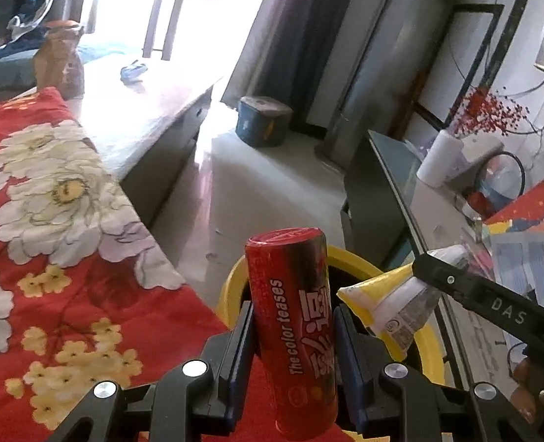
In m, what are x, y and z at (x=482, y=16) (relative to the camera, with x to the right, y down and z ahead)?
(1.064, -1.106, 1.016)

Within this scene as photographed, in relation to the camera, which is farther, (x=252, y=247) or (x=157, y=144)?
(x=157, y=144)

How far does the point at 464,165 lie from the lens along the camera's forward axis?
96.0cm

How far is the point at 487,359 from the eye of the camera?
0.410m

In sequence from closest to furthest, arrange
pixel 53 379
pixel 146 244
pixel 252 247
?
pixel 252 247
pixel 53 379
pixel 146 244

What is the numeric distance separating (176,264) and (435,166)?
0.950 m

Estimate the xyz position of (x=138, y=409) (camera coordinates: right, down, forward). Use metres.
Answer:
(-0.036, 0.048, 0.062)

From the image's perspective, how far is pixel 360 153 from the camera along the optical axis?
50.20 inches

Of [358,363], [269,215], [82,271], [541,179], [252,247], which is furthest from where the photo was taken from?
[269,215]

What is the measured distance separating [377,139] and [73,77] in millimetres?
1192

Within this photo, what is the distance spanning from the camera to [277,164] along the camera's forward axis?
1.708 meters

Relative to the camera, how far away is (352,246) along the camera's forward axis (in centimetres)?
117.0

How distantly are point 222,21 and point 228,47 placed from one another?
15.17 inches

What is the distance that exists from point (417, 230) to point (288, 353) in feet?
2.293

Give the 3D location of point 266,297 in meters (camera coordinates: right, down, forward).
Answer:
(-0.002, 0.026, 0.100)

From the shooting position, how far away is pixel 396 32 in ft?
4.383

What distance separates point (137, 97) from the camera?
0.918m

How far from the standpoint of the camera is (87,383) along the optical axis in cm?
14.4

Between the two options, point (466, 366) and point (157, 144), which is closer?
point (466, 366)

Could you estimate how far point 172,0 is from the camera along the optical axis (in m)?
1.776

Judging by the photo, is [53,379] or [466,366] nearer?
[53,379]

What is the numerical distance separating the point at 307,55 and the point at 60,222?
188.8cm

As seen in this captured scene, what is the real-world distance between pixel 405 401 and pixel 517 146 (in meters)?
1.119
